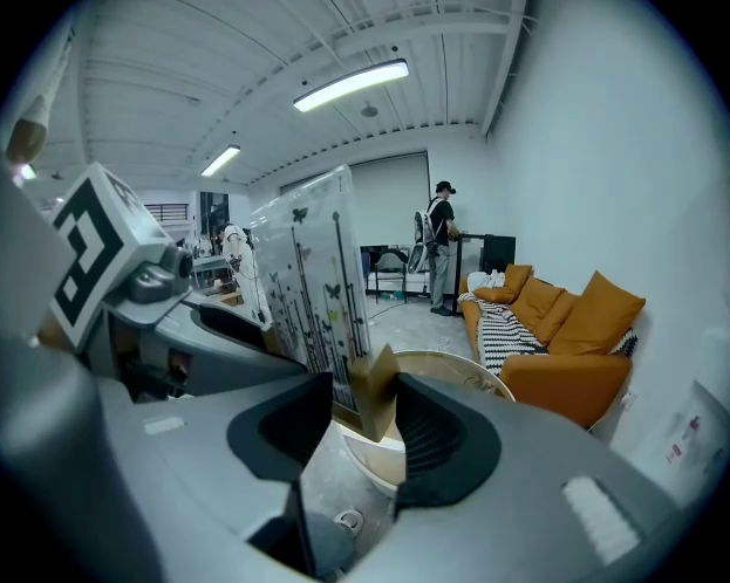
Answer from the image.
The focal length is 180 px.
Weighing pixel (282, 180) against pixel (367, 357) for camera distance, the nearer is pixel (367, 357).
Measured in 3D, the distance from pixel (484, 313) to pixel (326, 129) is 3.21 m.
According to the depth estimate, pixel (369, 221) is 3.08 m from the camera.
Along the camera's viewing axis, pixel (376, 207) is 2.96 m out.
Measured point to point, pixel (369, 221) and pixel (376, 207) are 0.28 m apart.
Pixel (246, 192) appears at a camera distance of 3.84 m.
